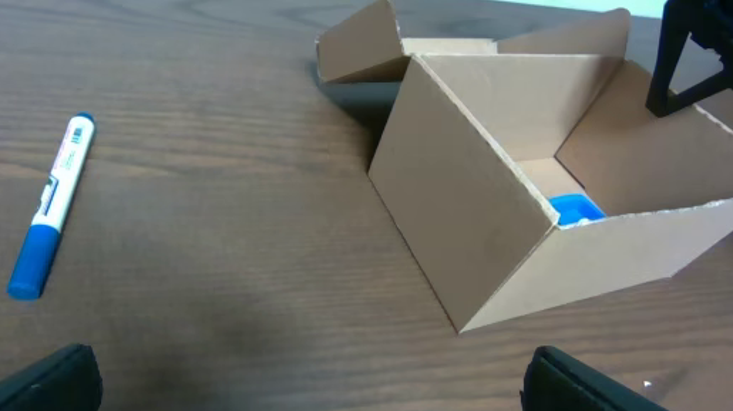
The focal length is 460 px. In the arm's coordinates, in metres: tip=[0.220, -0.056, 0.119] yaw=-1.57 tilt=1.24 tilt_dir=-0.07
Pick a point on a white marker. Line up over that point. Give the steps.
White marker: pixel (43, 235)
Spot straight below the gripper: below the image
Offset right in the image ≈ -0.118 m
Offset up in the image ≈ 0.116 m
Image right, in the arm's axes = (cos(yaw), sin(yaw)) = (cos(-1.57), sin(-1.57)) = (0.001, -1.000)
Image up, in the arm's axes = (-sin(yaw), cos(yaw)) = (1.000, 0.001)
Move = offset right · image right + offset up · image up = -0.118 · (0.001, -1.000) + 0.116 · (1.000, 0.001) = (0.116, 0.118) m
Target = tip + move = (0.220, -0.056) + (0.116, 0.118) = (0.336, 0.062) m
Distance to move = √(0.116² + 0.118²) = 0.165 m
Lined up already (within 0.02 m)? 0.165 ≥ 0.02, so no
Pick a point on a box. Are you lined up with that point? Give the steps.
Box: pixel (524, 127)
Spot straight below the gripper: below the image
Offset right in the image ≈ 0.197 m
Offset up in the image ≈ 0.266 m
Image right, in the arm's axes = (cos(yaw), sin(yaw)) = (cos(-1.57), sin(-1.57)) = (0.001, -1.000)
Image up, in the arm's axes = (-sin(yaw), cos(yaw)) = (1.000, 0.001)
Move = offset right · image right + offset up · image up = 0.197 · (0.001, -1.000) + 0.266 · (1.000, 0.001) = (0.266, -0.197) m
Target = tip + move = (0.220, -0.056) + (0.266, -0.197) = (0.486, -0.253) m
Distance to move = √(0.266² + (-0.197)²) = 0.331 m
Lined up (within 0.02 m)? 0.331 ≥ 0.02, so no
